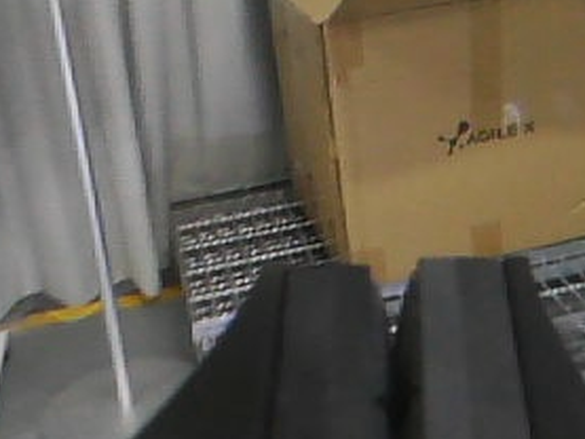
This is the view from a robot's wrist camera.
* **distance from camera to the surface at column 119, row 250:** 2.14 m
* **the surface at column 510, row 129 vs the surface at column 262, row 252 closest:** The surface at column 510, row 129
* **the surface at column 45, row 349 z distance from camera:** 2.07 m
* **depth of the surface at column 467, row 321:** 0.10 m
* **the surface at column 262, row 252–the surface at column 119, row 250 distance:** 0.39 m
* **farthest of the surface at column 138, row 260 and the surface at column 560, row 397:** The surface at column 138, row 260
